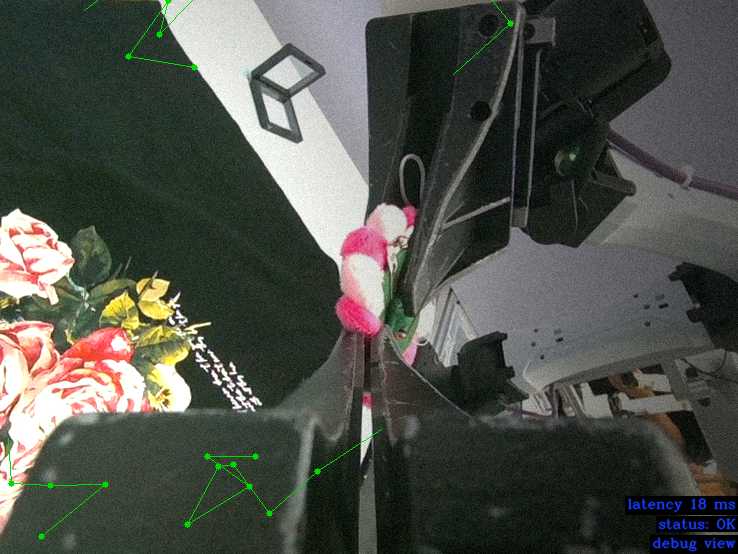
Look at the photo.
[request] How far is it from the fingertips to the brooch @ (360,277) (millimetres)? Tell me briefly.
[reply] 25 millimetres, roughly.
